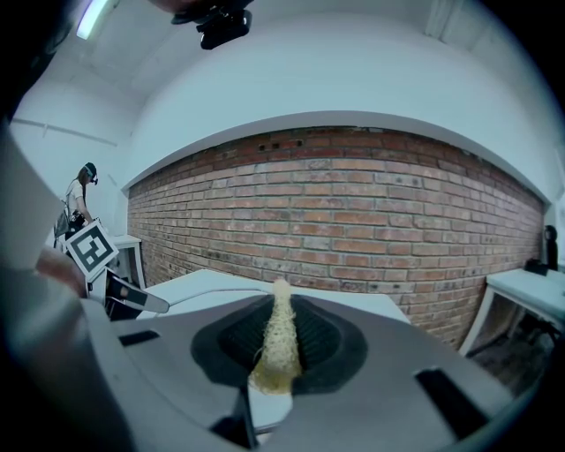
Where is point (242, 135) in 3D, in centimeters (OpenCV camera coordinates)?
(-21.1, -46.9, 57.8)

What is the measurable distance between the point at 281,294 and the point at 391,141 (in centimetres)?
75.1

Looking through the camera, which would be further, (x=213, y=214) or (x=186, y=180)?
(x=186, y=180)

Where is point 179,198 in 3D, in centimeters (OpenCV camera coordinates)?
(-75.2, -21.8, 80.7)

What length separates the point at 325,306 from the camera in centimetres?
8.5

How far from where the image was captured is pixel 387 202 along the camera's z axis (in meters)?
0.470

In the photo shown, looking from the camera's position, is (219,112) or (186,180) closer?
(219,112)

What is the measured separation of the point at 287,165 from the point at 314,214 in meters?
0.264

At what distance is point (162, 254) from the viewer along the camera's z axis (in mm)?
891

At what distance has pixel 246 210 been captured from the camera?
2.123 feet

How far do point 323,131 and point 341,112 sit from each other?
0.145 meters

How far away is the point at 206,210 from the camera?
0.726 m

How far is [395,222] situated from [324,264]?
0.350 meters

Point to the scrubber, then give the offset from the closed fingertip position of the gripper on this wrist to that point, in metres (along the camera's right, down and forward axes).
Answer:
(279, 340), offset (0.003, 0.031, -0.024)

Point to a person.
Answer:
(81, 199)

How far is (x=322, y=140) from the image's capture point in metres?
0.538

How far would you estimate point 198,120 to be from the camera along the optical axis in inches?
23.03

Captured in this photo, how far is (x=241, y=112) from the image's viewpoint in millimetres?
498
